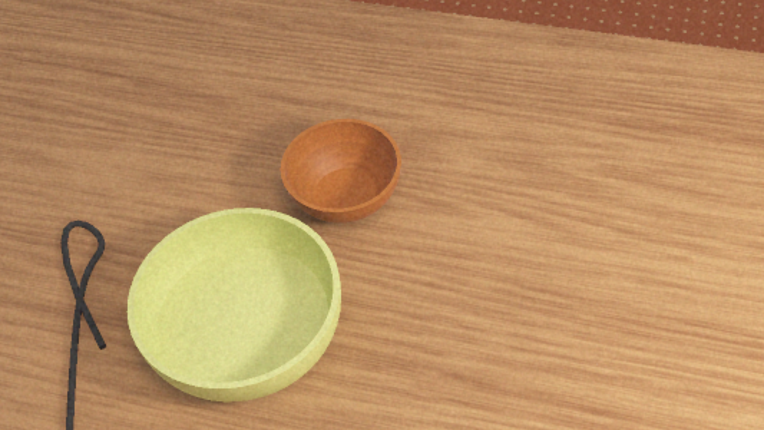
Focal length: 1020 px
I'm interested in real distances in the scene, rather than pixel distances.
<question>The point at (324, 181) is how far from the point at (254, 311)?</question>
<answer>119 millimetres</answer>
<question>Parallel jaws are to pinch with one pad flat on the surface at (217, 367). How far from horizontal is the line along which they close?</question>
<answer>90 deg</answer>
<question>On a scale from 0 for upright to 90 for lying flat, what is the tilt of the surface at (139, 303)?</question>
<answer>8 deg</answer>
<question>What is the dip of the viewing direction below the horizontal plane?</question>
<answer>53 deg</answer>
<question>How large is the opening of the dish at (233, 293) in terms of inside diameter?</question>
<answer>130 millimetres</answer>
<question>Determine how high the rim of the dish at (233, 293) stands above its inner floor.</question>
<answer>31 millimetres</answer>
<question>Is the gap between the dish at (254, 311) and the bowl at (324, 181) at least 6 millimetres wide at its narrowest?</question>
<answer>yep</answer>
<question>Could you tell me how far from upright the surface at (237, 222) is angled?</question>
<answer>5 deg</answer>
